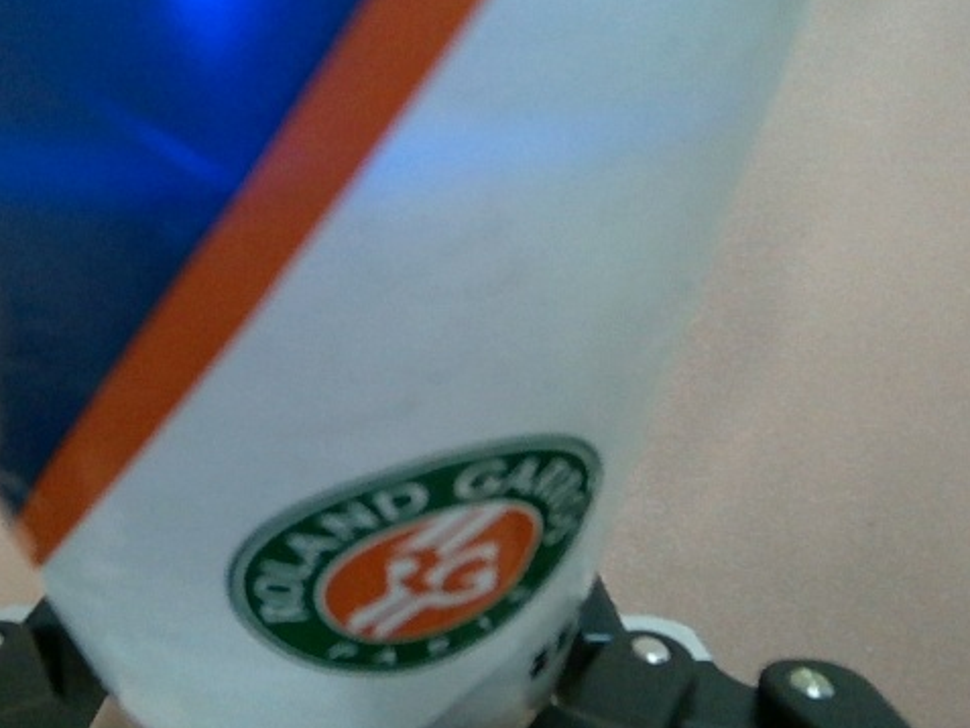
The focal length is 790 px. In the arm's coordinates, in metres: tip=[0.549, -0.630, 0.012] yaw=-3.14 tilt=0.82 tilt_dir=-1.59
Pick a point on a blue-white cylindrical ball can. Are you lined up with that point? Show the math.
Blue-white cylindrical ball can: pixel (407, 267)
Spot straight below the gripper: (345, 612)
Gap right in the image: about 0.010 m
Gap up in the image: about -0.027 m (measured in the arm's xy plane; from this camera angle, the point appears above the landing spot)
Image right, in the arm's axes = (cos(yaw), sin(yaw)) = (cos(-3.14), sin(-3.14)) = (-1.000, -0.002)
Image up, in the arm's axes = (-sin(yaw), cos(yaw)) = (0.002, -1.000)
Move = gap right * image right + gap up * image up = 0.010 * (-1.000, -0.002) + (-0.027) * (0.002, -1.000) = (-0.010, 0.027) m
New position = tip + move = (0.549, -0.630) + (-0.010, 0.027) = (0.539, -0.603) m
Distance to move = sqrt((-0.010)^2 + 0.027^2) = 0.029 m
Lined up (within 0.02 m)? 0.029 >= 0.02, so no
